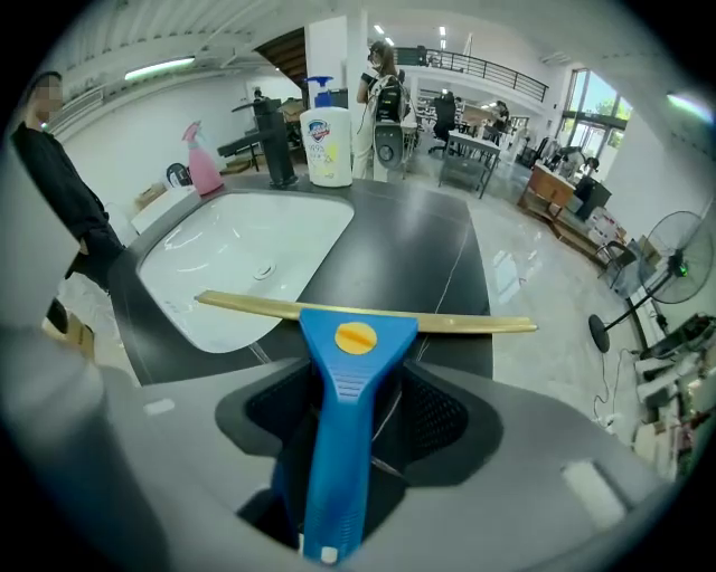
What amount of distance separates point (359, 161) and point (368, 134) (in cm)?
31.4

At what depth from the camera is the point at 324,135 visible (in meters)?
0.24

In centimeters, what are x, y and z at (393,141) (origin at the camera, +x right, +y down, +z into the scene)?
(34.2, -142.7, 139.9)

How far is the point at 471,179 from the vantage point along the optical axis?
207.8 cm

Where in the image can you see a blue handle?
(342, 380)

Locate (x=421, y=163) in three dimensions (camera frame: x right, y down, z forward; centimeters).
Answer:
(104.4, -200.9, 242.0)

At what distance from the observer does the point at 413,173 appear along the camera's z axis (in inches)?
95.99

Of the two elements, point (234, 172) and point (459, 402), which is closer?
point (459, 402)

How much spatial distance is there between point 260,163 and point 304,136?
14.976ft

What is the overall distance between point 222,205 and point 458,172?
299.9 centimetres

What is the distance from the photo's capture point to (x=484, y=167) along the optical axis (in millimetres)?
1860

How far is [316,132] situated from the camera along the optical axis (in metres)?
0.23

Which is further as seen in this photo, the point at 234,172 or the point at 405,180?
the point at 234,172

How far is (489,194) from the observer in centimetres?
209.1

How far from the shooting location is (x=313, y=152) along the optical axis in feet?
0.89

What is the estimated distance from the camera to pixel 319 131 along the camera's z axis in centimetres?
23.2

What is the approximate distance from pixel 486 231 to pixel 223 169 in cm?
630.5
